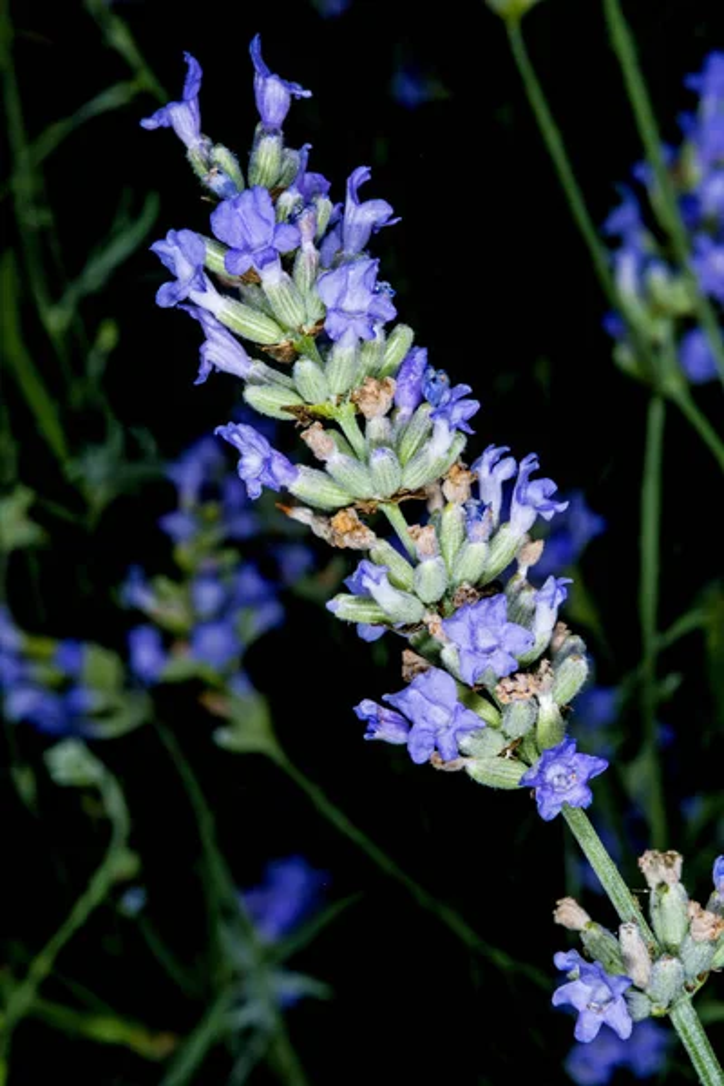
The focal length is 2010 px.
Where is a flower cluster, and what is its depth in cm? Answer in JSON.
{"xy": [379, 460], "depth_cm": 20.0}
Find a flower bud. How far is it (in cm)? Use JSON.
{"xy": [634, 954], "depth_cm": 19.6}
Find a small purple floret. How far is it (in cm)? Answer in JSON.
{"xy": [562, 779], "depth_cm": 18.8}
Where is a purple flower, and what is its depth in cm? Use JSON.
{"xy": [433, 715], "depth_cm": 19.1}
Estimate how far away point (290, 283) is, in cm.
19.9
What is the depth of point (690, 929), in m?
0.203
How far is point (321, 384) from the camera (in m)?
0.199
